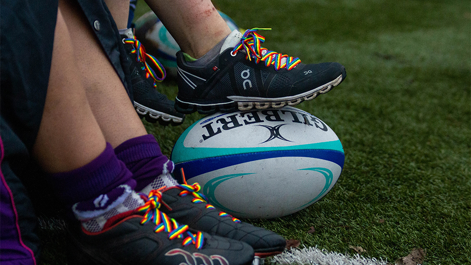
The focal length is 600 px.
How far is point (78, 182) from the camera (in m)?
0.776
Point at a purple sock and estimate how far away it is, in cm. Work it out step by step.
Position in the image: (92, 179)
Opposite edges: (56, 192), (125, 166)
Apparent span = √((125 − 56)² + (192 − 166)²) = 74 px
Physical span ≈ 9.6 cm
Depth = focal length × physical span ÷ apparent span = 600 × 9.6 ÷ 74 = 77.8 cm
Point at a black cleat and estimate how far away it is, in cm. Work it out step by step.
Position in the image: (218, 220)
Opposite edges: (162, 193), (282, 251)
Apparent span = √((282 − 162)² + (251 − 193)²) = 133 px
Physical span ≈ 19.0 cm
Depth = focal length × physical span ÷ apparent span = 600 × 19.0 ÷ 133 = 85.7 cm
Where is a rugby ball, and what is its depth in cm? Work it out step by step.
Position in the image: (259, 161)
Opposite edges: (171, 158), (343, 161)
Apparent span = √((343 − 171)² + (161 − 158)²) = 172 px
Physical span ≈ 28.4 cm
Depth = focal length × physical span ÷ apparent span = 600 × 28.4 ÷ 172 = 99.1 cm
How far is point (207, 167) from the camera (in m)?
0.993
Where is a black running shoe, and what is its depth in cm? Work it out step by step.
Position in the image: (250, 78)
Opposite edges: (178, 81), (346, 74)
Apparent span = √((346 − 178)² + (81 − 74)²) = 168 px
Physical span ≈ 28.1 cm
Depth = focal length × physical span ÷ apparent span = 600 × 28.1 ÷ 168 = 100.4 cm
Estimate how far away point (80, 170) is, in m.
0.773
